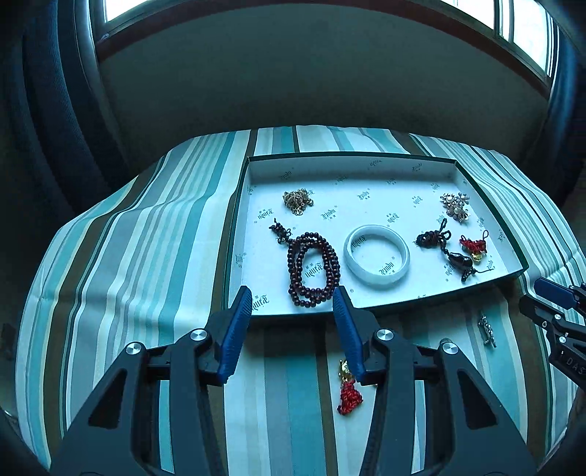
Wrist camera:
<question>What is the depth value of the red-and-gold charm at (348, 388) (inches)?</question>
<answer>5.3 in</answer>
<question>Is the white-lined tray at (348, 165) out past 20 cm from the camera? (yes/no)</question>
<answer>Yes</answer>
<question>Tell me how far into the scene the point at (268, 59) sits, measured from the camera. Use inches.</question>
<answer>19.3 in</answer>
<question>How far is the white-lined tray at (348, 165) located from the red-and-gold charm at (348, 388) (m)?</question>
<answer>0.267 m</answer>
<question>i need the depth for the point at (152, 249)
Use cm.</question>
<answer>23.2 cm</answer>
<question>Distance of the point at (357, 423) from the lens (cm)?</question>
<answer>12.2 cm</answer>
